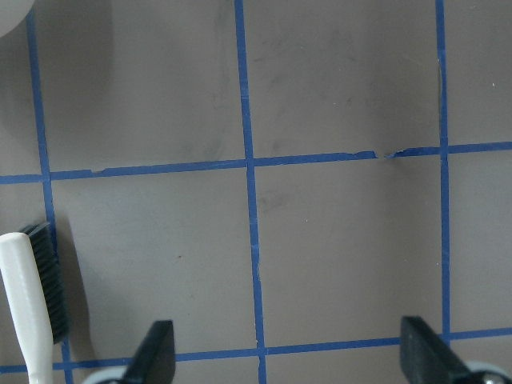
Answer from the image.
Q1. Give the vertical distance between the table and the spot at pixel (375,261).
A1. 0 centimetres

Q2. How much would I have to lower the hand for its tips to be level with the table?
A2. 29 centimetres

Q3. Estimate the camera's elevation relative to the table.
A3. 45 centimetres

